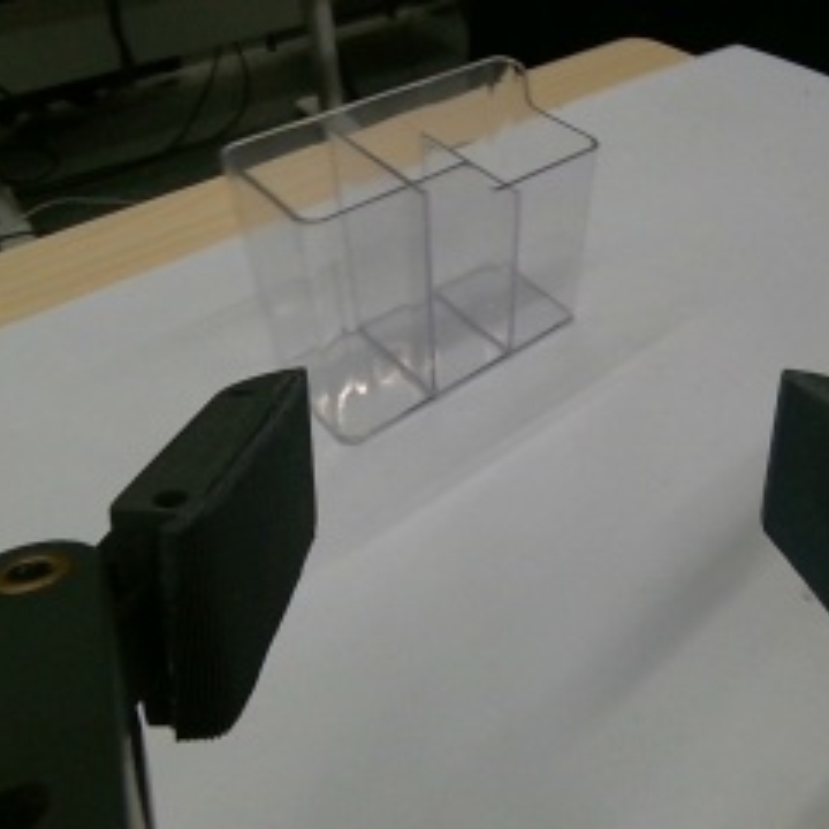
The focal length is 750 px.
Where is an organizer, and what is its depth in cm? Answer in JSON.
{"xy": [416, 195], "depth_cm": 23.7}
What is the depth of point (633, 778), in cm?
21.3
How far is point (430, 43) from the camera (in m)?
2.148
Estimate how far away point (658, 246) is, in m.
0.391
